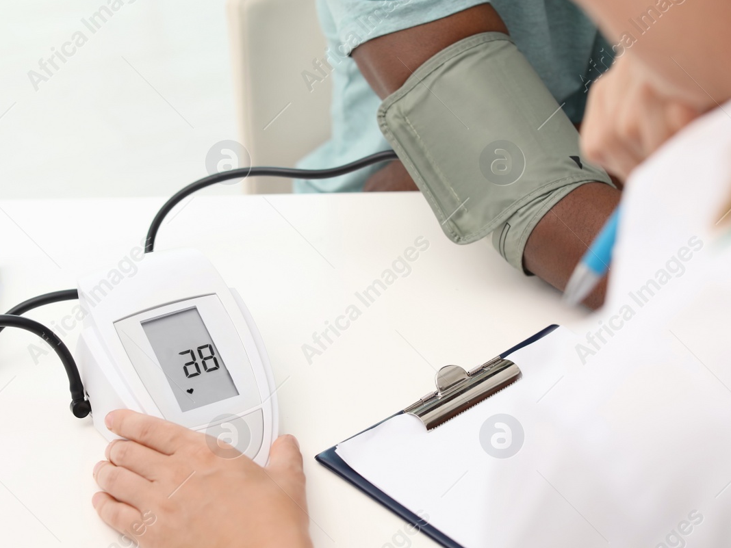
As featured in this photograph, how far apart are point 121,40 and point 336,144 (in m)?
1.98

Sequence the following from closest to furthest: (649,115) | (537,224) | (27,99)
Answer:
(649,115)
(537,224)
(27,99)

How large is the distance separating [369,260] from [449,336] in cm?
14

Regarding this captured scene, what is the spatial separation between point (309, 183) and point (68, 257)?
369 mm

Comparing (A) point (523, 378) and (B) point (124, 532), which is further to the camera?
(A) point (523, 378)

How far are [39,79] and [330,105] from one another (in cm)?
166

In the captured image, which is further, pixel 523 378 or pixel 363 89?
pixel 363 89

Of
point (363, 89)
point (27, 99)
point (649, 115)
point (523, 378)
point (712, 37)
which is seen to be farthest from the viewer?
point (27, 99)

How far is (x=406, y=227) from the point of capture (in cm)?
94

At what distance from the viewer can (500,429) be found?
66cm

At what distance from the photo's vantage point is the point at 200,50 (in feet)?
9.43

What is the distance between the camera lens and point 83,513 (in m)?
0.62

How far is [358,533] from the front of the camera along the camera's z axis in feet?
2.00

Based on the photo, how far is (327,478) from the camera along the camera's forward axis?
649 millimetres

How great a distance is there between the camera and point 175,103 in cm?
260

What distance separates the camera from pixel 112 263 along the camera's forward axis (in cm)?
84

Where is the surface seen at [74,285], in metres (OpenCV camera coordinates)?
(-0.28, 0.01, 0.83)

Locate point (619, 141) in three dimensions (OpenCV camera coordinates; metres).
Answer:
(0.17, -0.09, 0.59)

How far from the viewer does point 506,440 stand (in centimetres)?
64

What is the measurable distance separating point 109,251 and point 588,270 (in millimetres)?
531

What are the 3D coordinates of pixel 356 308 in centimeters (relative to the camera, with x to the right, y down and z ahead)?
(-1, 3, 81)

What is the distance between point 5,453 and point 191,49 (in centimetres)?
241

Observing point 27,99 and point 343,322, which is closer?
point 343,322
